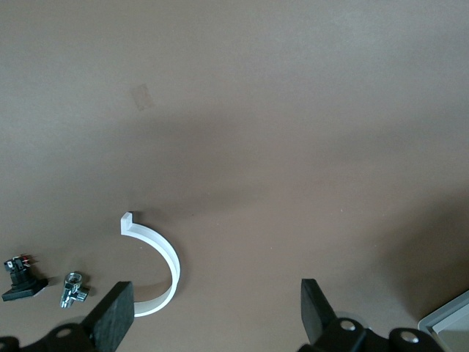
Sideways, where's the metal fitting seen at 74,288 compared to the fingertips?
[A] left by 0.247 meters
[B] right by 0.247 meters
A
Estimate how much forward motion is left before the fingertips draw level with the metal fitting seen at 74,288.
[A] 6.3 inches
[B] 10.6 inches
B
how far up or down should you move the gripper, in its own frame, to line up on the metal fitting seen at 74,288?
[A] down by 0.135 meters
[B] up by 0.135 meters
A
